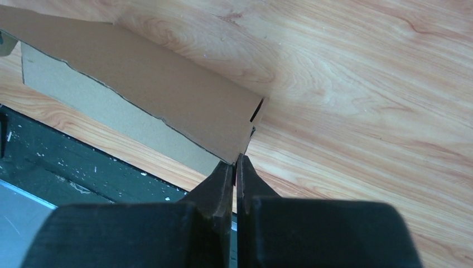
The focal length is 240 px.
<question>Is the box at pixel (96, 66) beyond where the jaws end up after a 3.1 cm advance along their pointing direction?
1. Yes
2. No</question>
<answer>1.</answer>
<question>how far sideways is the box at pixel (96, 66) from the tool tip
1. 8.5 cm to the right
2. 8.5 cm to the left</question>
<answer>2.</answer>
